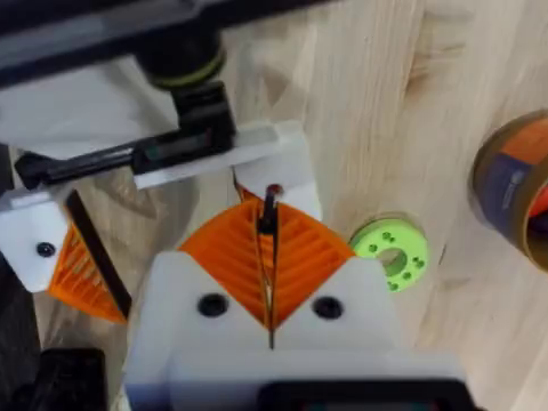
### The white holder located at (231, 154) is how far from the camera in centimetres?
19.7

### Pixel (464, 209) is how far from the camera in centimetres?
46.2

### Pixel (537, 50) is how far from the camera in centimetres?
39.6

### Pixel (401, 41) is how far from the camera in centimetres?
37.4

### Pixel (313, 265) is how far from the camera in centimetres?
16.5

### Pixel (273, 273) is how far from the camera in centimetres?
16.4

